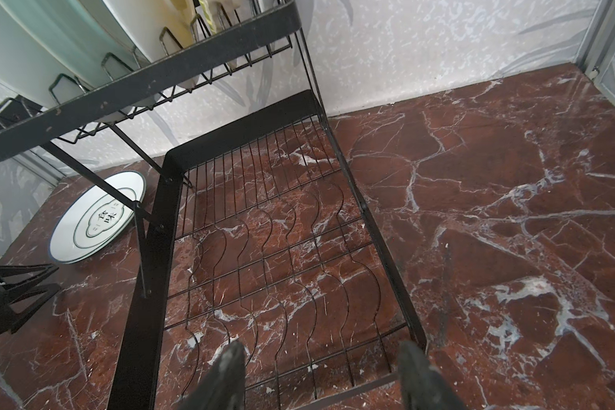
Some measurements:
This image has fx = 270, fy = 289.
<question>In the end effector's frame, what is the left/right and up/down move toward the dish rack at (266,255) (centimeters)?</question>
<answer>7.8 centimeters left / 14.6 centimeters down</answer>
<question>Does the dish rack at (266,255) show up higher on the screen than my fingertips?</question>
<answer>yes</answer>
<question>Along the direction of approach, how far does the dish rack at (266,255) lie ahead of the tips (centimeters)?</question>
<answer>24.3 centimeters</answer>
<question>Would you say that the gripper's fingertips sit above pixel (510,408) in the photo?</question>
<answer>yes</answer>
